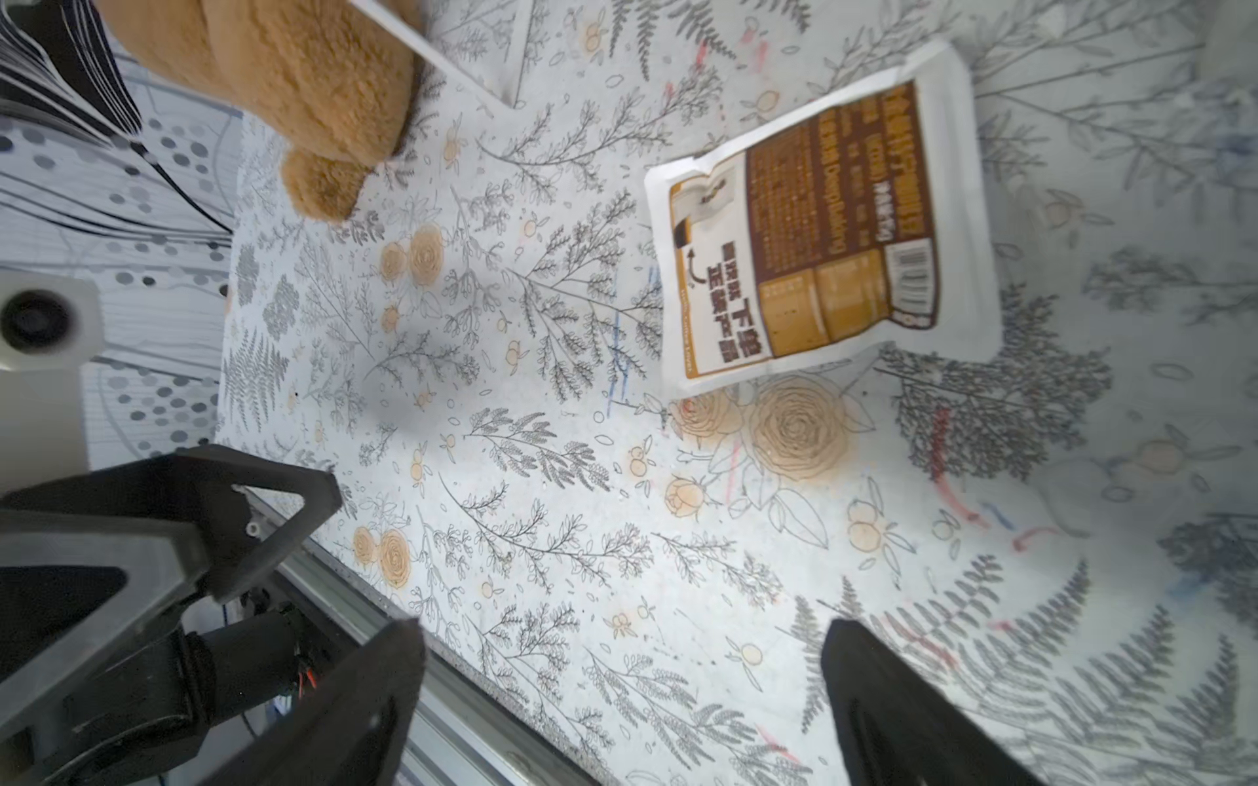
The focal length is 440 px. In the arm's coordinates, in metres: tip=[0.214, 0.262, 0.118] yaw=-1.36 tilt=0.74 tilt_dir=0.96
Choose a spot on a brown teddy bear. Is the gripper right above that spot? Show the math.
Brown teddy bear: at (299, 61)
Going straight down, the gripper lands at: (759, 537)
Gap right in the picture: about -0.225 m
Gap up in the picture: about 0.228 m
Picture right, in the arm's axes = (cos(yaw), sin(yaw)) = (cos(-1.36), sin(-1.36)) = (0.209, -0.978)
Picture up, in the arm's axes = (-sin(yaw), cos(yaw)) = (0.978, 0.209)
Move = gap right * picture right + gap up * picture up = -0.225 * (0.209, -0.978) + 0.228 * (0.978, 0.209) = (0.176, 0.268) m
Target = tip + move = (0.214, 0.262) + (0.176, 0.268) = (0.390, 0.530) m
Length of the move = sqrt(0.176^2 + 0.268^2) = 0.321 m
Lined up (within 0.02 m)? 0.321 >= 0.02, so no
